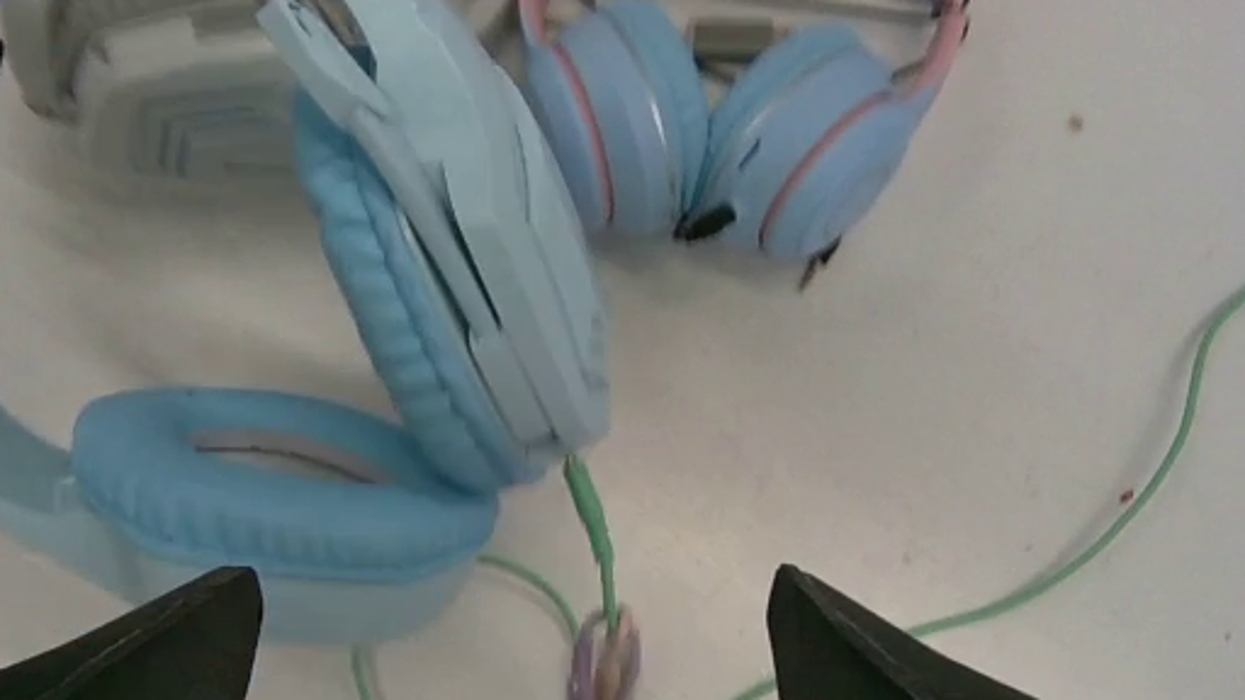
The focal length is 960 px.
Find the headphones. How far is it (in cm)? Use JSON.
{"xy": [776, 171], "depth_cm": 33.3}
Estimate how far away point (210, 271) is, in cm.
41.5
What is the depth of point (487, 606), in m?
0.388
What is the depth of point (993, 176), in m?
0.405
